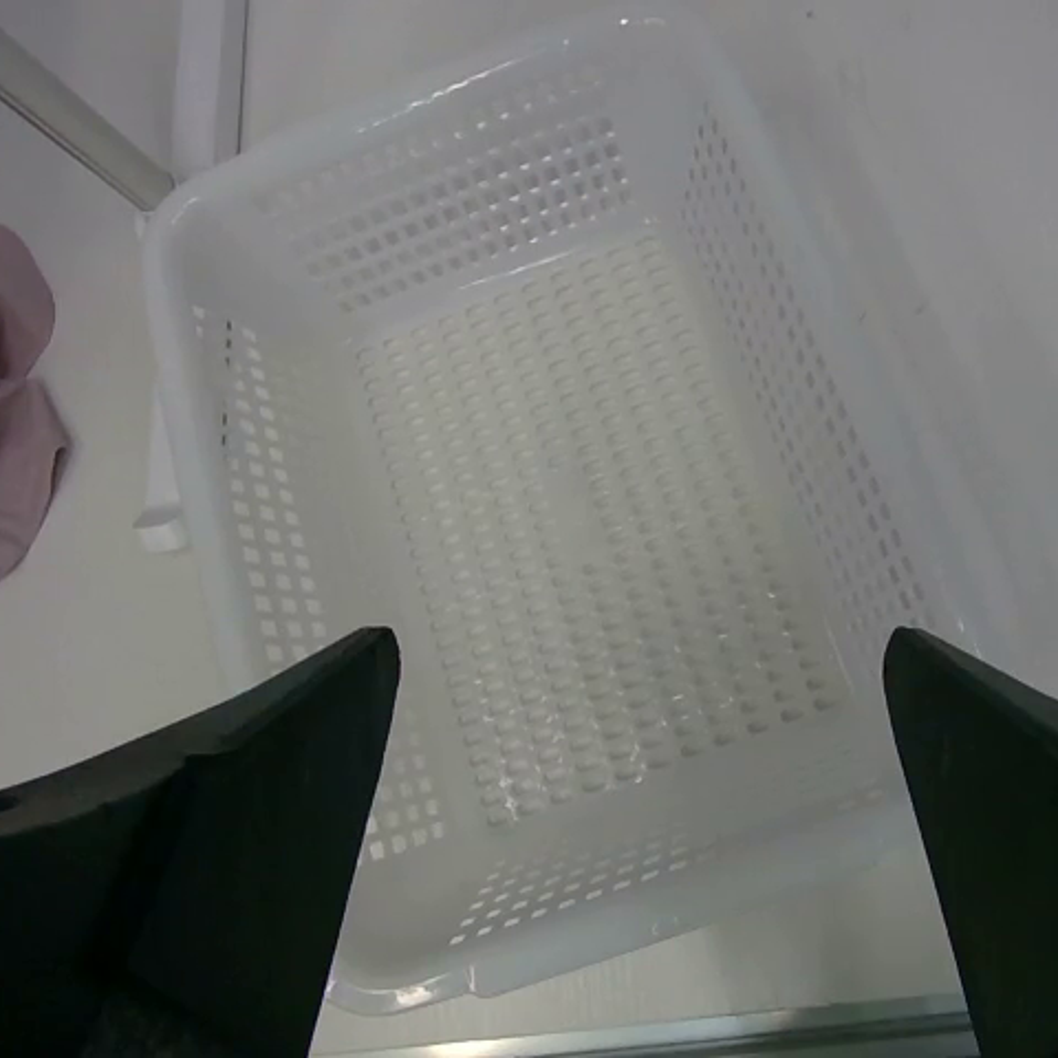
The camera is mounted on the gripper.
Planning a pinch grasp: is the white basket at <530, 397> narrower than the 20 cm finger gap?

No

